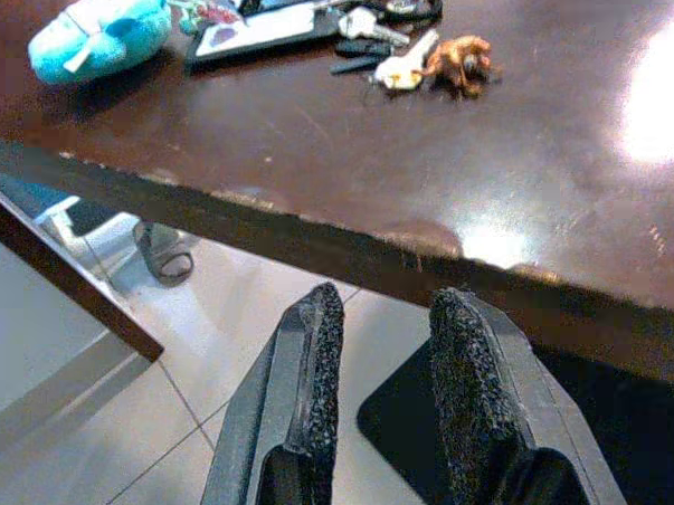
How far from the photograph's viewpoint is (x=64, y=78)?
11.29 inches

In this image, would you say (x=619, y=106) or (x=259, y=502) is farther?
(x=619, y=106)

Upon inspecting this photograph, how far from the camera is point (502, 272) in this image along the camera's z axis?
0.145 metres

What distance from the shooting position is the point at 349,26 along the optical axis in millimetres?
262

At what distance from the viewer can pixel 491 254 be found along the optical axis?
0.148 m

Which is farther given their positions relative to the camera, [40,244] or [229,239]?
[40,244]

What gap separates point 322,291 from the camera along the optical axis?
0.322ft

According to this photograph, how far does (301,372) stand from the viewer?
7.6cm

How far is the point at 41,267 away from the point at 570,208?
85.2 centimetres

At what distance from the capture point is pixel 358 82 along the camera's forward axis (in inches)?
9.19

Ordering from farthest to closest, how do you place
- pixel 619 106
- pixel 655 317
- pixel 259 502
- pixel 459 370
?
1. pixel 619 106
2. pixel 655 317
3. pixel 459 370
4. pixel 259 502

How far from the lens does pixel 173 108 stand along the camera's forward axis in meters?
0.261

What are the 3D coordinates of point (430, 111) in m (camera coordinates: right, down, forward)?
(0.043, -0.064, 0.205)

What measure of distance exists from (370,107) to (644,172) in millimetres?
118

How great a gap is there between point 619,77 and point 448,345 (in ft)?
0.524

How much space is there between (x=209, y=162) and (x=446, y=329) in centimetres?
16.2

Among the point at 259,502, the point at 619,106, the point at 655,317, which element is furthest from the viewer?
the point at 619,106

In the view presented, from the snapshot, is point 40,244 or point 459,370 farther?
point 40,244

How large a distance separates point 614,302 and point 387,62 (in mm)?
160

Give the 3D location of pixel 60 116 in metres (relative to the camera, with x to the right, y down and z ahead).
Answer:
(-0.172, -0.084, 0.283)

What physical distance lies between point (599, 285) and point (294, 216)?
11.1 cm

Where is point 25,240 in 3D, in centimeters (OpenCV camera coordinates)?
(-50.5, -1.9, 73.9)

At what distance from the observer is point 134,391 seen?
0.990 m
